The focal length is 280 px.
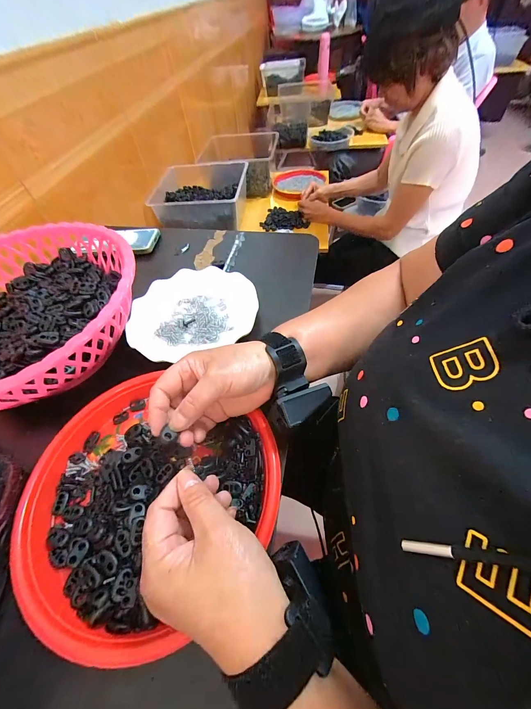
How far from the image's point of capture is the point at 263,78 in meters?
1.959

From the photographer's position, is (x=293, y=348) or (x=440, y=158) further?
(x=440, y=158)

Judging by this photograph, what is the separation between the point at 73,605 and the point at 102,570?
0.039 metres

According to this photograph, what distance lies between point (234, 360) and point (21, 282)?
388mm

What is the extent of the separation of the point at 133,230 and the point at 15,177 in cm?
20.3

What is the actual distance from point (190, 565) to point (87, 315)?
30.5 cm

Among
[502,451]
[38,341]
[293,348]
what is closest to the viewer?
[502,451]

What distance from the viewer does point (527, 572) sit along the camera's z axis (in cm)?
11.7

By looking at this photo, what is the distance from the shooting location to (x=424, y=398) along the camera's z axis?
0.604ft

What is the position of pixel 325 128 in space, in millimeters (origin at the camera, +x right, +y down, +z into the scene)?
(307, -1149, 1428)

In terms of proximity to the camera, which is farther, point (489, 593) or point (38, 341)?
point (38, 341)

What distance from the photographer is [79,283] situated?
37.8 cm

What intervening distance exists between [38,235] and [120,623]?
1.600 feet

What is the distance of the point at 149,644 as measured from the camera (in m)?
0.207

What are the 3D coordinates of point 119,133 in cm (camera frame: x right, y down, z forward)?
(-41.3, -62.6, 79.6)

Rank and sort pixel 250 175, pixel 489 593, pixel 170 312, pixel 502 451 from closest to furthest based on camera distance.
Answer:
1. pixel 489 593
2. pixel 502 451
3. pixel 170 312
4. pixel 250 175

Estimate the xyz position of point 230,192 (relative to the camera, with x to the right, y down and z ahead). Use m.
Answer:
(-0.118, -0.547, 0.949)

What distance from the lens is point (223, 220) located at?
89.5 centimetres

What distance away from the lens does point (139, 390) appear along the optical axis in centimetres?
34.2

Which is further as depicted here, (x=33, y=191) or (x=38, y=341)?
(x=33, y=191)

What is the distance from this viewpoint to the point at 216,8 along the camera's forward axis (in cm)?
143.6

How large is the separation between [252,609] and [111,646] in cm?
13.0

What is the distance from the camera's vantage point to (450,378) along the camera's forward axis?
179 millimetres
